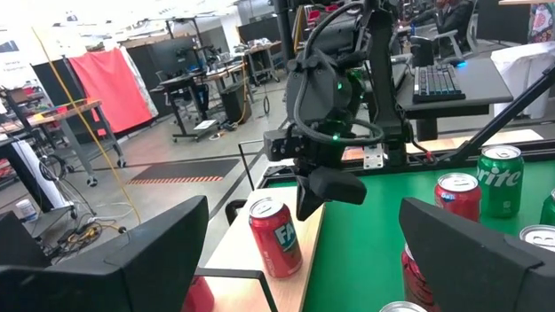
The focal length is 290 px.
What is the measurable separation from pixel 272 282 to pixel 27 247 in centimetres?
248.4

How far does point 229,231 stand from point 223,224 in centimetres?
171.1

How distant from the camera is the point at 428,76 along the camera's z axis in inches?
45.46

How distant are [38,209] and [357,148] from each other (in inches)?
139.38

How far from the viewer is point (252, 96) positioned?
5.687 m

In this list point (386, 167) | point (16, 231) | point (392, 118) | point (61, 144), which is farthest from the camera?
point (61, 144)

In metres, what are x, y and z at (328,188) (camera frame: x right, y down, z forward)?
(0.056, 0.036, 0.320)

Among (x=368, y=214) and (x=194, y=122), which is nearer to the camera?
(x=368, y=214)

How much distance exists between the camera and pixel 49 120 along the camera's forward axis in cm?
336.9

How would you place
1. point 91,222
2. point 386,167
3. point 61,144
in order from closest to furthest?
point 386,167, point 91,222, point 61,144

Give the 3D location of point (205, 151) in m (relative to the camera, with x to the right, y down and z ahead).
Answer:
(-0.977, -0.066, 3.920)

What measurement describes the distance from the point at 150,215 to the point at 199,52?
272.6 cm

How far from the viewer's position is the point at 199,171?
3340 mm

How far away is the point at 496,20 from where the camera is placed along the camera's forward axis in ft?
13.404

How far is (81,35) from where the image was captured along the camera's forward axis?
16.191 feet

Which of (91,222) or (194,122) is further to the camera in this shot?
(194,122)

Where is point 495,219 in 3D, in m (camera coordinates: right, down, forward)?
(0.401, 0.117, 0.520)

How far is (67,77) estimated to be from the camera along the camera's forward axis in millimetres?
4508

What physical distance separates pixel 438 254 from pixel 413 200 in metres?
0.020

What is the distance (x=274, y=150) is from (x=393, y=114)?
42.1cm

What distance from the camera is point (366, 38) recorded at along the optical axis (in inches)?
13.94

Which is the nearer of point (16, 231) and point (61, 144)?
point (16, 231)

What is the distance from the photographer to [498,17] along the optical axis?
4.026 metres
